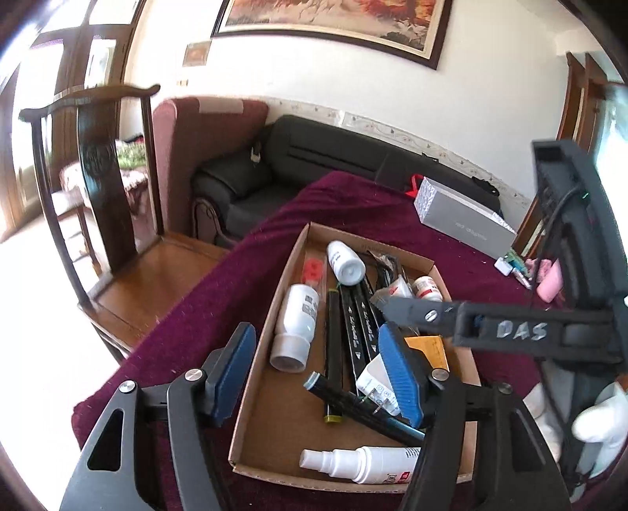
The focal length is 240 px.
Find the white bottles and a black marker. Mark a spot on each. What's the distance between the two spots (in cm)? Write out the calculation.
White bottles: at (298, 315), depth ≈ 19.3 cm
Black marker: at (365, 405), depth ≈ 14.3 cm
Offset in the image plane ≈ 7.3 cm
Depth offset = 19.3 - 14.3 = 5.0 cm
Straight-line distance = √(offset in the image plane² + depth offset²) = √(7.3² + 5.0²) = 8.8 cm
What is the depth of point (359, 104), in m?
1.43
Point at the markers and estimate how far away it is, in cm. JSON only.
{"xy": [352, 315], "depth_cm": 22.9}
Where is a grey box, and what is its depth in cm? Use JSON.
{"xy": [463, 220], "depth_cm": 51.6}
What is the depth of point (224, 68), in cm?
141.0
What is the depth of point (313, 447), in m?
0.13
